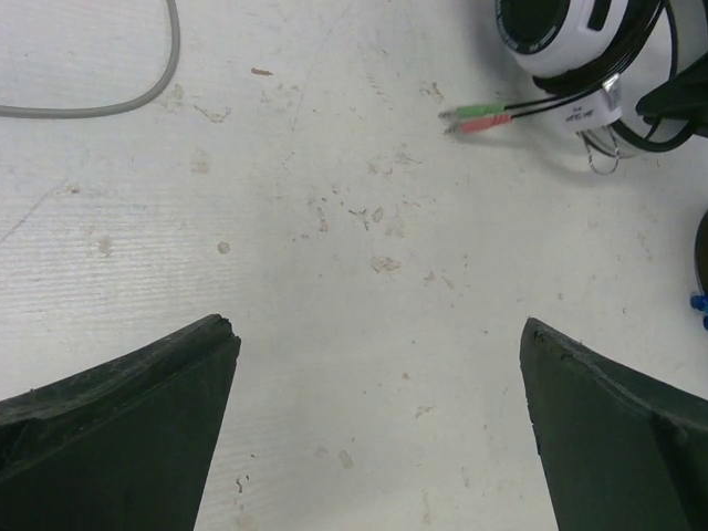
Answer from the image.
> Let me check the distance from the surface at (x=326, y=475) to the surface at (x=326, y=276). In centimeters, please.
11.9 centimeters
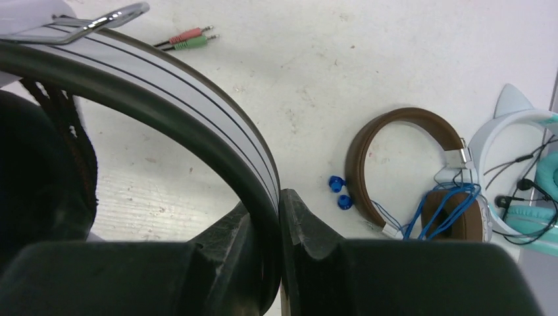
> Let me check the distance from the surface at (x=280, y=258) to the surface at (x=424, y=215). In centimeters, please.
31.2 centimeters
